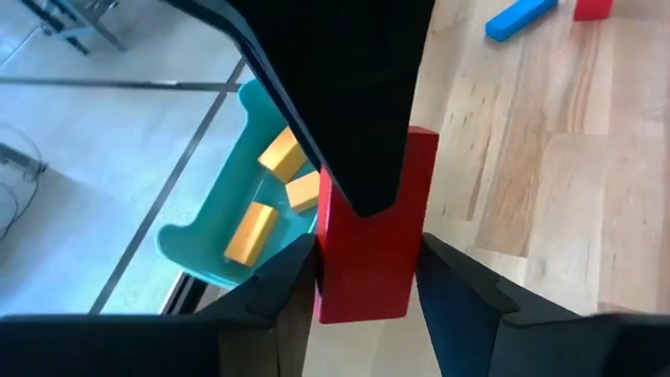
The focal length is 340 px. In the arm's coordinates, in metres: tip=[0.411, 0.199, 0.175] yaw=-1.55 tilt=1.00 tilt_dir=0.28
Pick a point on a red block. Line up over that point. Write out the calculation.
Red block: at (369, 236)
Spot straight below the gripper: (368, 250)
Error right in the picture ≈ 0.006 m
Error up in the picture ≈ -0.004 m
Picture right, in the arm's axes = (cos(yaw), sin(yaw)) = (cos(-1.55), sin(-1.55)) = (0.021, -1.000)
Picture up, in the arm's axes = (-sin(yaw), cos(yaw)) = (1.000, 0.021)
Move = error right × picture right + error up × picture up = 0.006 × (0.021, -1.000) + (-0.004) × (1.000, 0.021) = (-0.004, -0.006) m
Target = tip + move = (0.411, 0.199) + (-0.004, -0.006) = (0.407, 0.193) m
Distance to move = √((-0.004)² + (-0.006)²) = 0.007 m
Lined up before the move (within 0.02 m)? 0.007 < 0.02, so yes
